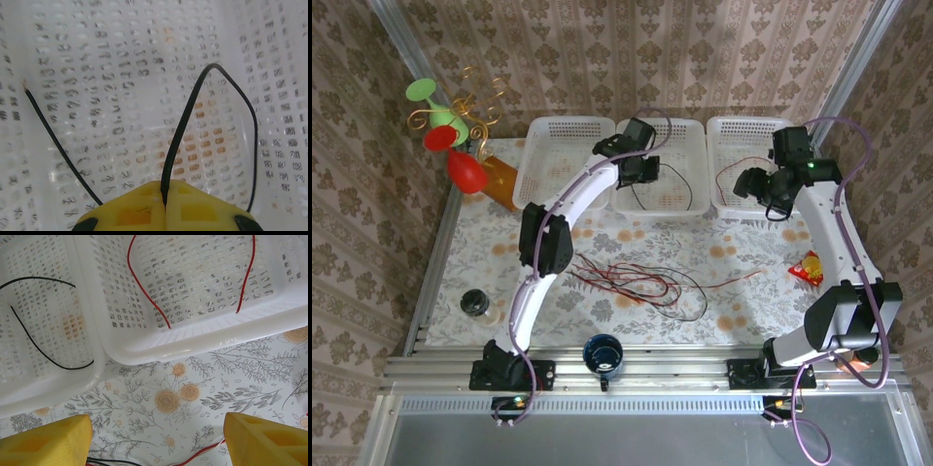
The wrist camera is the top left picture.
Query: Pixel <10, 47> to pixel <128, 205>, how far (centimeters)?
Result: around 15.7 cm
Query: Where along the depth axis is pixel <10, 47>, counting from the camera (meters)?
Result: around 0.164 m
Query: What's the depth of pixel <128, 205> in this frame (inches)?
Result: around 2.9 in
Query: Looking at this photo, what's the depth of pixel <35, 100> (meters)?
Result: around 0.173 m
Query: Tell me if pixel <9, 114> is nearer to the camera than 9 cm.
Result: no
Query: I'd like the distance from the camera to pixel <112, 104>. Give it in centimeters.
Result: around 18.9 cm
